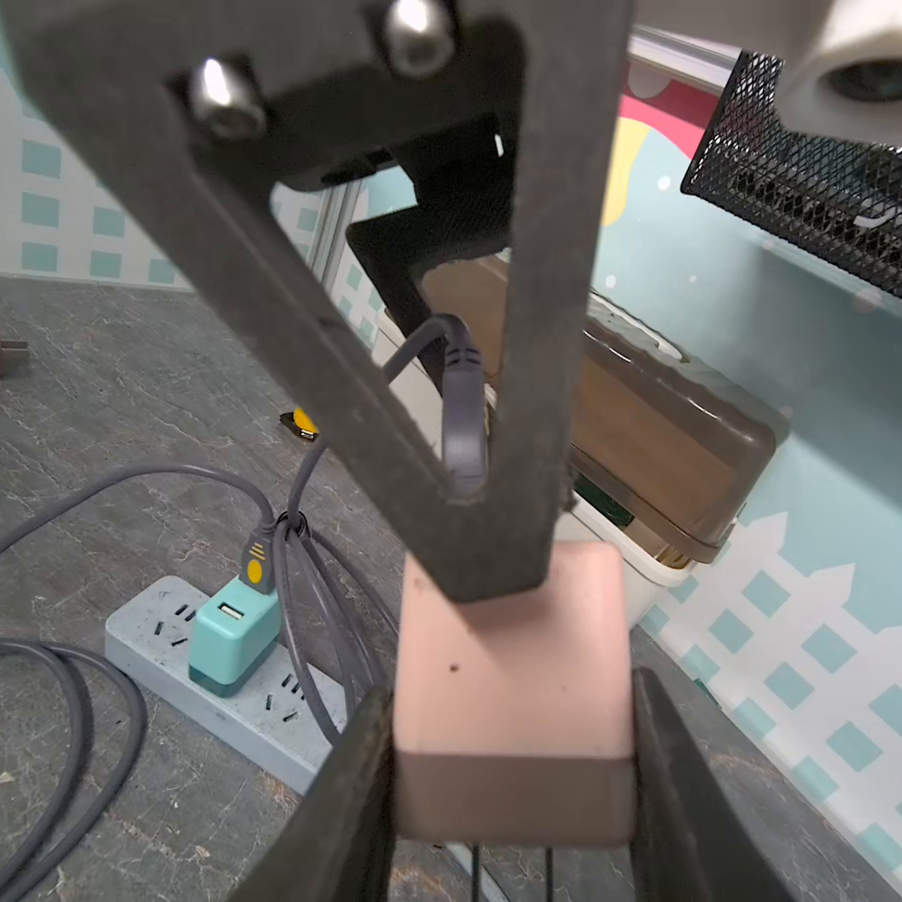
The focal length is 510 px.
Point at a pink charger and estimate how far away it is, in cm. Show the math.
Pixel: (514, 633)
Endpoints: (393, 700), (632, 693)
Size in the image = sqrt((632 - 393)**2 + (700 - 693)**2) = 239 px
Actual size ~ 4.0 cm
Distance = focal length * actual size / size in the image = 510 * 4.0 / 239 = 8.5 cm
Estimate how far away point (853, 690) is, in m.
0.426
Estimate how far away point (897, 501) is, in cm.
39.6
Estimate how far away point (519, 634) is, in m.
0.086
